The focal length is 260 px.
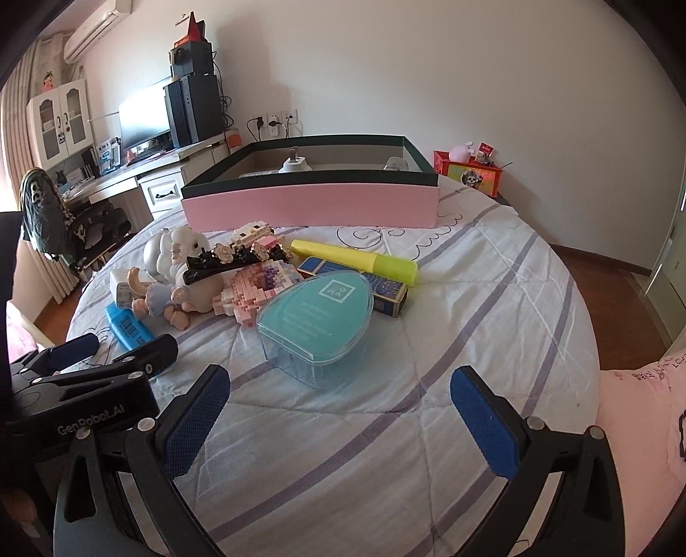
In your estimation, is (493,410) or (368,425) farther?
(368,425)

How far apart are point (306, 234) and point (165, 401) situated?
194 mm

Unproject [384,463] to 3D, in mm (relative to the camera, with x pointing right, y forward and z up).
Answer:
(21, 100, -76)

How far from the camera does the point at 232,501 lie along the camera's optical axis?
0.277 ft

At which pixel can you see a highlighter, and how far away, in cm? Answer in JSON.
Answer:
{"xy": [356, 259], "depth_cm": 18.9}

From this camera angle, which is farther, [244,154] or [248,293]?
[244,154]

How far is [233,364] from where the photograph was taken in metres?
0.145

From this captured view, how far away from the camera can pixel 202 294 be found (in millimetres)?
165

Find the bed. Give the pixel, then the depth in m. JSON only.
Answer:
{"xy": [472, 326], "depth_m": 0.156}

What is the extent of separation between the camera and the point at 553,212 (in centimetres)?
125.7

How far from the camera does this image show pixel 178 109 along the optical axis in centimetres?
85.4

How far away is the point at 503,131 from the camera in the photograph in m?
1.037

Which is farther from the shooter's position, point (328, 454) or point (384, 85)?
point (384, 85)

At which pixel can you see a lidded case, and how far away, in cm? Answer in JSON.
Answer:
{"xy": [317, 313], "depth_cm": 13.8}

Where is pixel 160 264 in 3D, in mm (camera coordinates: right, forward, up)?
(-146, 181, 24)

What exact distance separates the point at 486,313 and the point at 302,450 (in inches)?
5.68

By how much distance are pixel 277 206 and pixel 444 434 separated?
24.4 centimetres

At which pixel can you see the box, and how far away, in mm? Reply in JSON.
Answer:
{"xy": [309, 206], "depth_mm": 254}

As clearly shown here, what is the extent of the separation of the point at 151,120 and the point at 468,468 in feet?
6.157

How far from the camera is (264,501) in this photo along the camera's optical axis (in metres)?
0.086

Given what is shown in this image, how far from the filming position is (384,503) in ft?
0.279

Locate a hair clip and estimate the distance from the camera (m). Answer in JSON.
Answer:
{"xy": [227, 259], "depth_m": 0.162}
